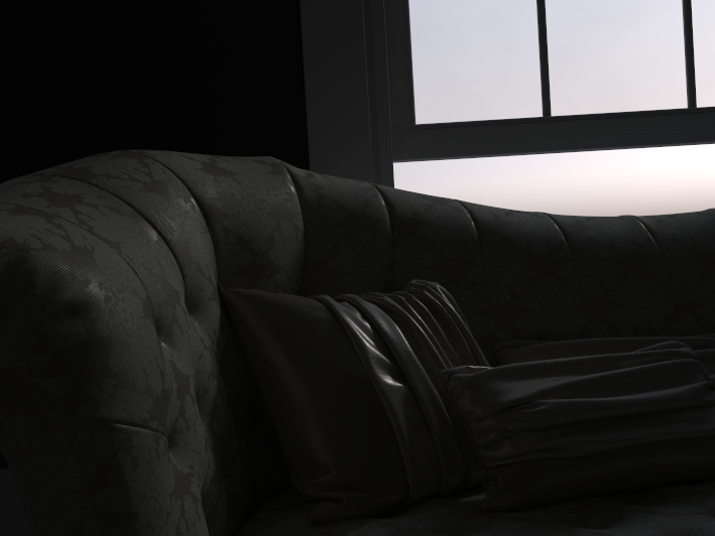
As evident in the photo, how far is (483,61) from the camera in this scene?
2.68 m

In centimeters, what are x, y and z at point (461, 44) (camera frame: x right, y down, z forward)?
(31, -66, 267)

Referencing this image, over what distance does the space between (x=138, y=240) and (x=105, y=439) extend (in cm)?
44

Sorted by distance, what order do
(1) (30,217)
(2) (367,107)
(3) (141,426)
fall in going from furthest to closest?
(2) (367,107) → (1) (30,217) → (3) (141,426)

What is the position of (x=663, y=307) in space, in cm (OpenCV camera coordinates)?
(67, 9, 199)

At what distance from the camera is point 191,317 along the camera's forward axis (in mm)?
1518

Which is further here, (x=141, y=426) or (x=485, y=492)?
(x=485, y=492)

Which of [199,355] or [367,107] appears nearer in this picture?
[199,355]

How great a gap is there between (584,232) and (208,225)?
2.98 ft

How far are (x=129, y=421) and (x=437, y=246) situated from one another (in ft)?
3.49

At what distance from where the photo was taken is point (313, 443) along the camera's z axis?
4.96 ft

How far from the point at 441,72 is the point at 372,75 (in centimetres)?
22

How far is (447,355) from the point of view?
1723mm

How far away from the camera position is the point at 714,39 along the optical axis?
2690 mm

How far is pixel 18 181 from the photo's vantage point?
4.63 ft

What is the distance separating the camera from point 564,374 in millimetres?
1597

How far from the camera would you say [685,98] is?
106 inches

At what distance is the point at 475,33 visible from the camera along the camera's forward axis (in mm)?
2677

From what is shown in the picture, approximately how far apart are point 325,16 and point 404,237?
88 cm

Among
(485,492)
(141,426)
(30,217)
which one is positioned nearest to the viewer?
(141,426)

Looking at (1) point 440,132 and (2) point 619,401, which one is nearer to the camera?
(2) point 619,401

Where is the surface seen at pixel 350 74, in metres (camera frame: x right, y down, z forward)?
(-0.02, -0.55, 2.56)

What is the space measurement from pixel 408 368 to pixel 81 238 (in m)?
0.65
